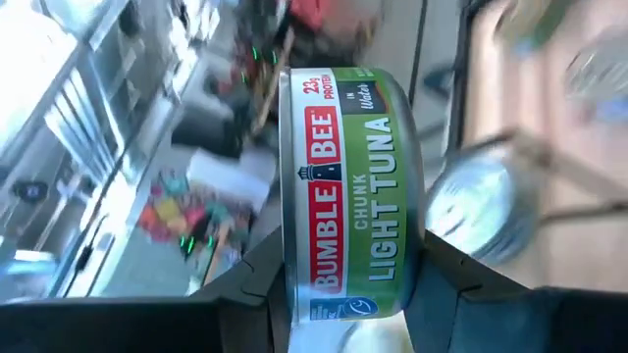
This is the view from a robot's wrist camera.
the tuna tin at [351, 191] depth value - 0.08m
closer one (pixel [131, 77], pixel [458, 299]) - pixel [458, 299]
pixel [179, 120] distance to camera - 3.78m
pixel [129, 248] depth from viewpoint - 3.54m
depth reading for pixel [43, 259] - 3.07m
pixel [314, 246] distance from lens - 0.08m
